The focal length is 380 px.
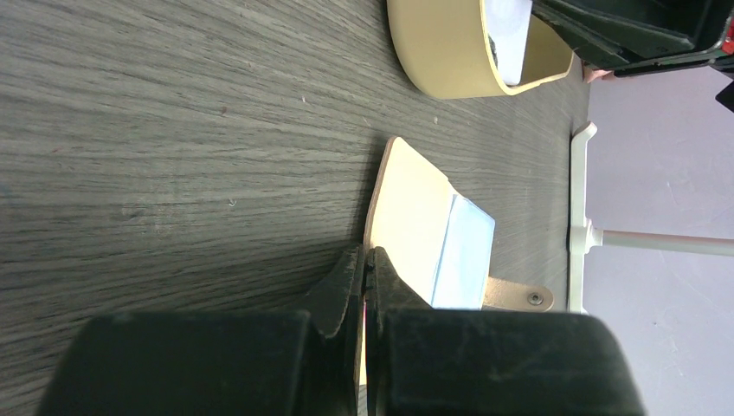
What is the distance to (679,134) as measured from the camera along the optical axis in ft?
1.978

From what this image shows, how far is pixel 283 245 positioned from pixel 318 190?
0.023 m

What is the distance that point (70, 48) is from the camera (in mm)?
69

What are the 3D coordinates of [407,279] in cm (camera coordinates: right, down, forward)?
(1.9, 3.1, 17.0)

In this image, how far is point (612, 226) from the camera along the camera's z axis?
0.655 metres

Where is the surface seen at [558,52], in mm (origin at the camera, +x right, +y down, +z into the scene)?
(131, -107, 251)

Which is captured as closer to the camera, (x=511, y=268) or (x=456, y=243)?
(x=456, y=243)

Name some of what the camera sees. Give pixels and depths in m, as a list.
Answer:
- pale blue pocket (462, 251): 0.215 m

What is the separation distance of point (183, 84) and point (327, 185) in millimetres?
56

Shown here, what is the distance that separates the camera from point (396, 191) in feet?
0.510

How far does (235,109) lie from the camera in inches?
3.87

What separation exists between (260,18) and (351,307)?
3.16 inches

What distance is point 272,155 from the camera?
11.0 centimetres

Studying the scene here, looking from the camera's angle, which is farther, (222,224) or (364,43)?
(364,43)

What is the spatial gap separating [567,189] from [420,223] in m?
0.452

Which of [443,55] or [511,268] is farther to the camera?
[511,268]

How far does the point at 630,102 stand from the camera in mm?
640

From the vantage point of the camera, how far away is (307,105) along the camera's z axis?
11.9 centimetres
